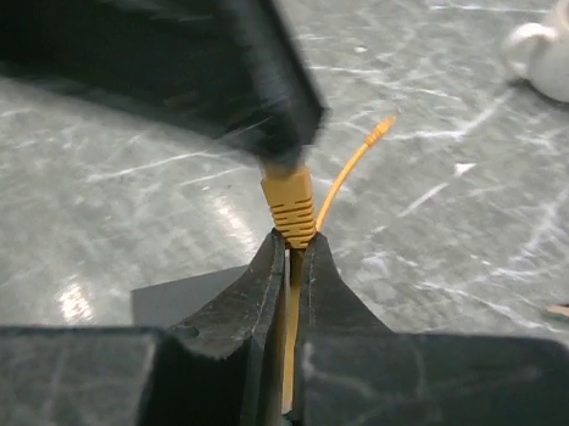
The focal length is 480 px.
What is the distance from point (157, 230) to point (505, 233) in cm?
31.0

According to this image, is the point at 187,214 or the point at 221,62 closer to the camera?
the point at 221,62

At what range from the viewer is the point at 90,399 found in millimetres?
33

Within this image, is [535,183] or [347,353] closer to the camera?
[347,353]

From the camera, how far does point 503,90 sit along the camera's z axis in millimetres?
491

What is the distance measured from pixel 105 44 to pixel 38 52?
0.01m

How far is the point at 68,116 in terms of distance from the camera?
0.49 meters

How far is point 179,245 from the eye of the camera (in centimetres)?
42.5

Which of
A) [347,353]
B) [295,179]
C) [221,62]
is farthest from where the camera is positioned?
[295,179]

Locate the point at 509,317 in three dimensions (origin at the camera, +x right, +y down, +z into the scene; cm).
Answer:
(18.6, 8.6, 38.9)

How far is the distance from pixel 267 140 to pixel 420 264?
34.1cm

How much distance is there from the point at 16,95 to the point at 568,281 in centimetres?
56.2

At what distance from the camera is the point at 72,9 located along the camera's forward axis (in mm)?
89

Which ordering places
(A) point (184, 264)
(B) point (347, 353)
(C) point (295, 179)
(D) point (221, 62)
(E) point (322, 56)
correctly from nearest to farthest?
(B) point (347, 353) → (D) point (221, 62) → (C) point (295, 179) → (A) point (184, 264) → (E) point (322, 56)

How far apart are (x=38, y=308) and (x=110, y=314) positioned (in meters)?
0.06

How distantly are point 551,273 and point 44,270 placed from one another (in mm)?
434

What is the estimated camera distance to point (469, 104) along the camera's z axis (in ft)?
1.59

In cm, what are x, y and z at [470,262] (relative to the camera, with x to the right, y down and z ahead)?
(16.2, 4.3, 41.1)

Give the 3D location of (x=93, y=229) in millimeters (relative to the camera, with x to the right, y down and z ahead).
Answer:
(-168, 14, 434)

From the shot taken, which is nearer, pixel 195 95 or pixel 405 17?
pixel 195 95

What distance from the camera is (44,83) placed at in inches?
3.77

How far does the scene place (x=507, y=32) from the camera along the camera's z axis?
52.8 centimetres

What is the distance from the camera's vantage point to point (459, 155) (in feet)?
1.50
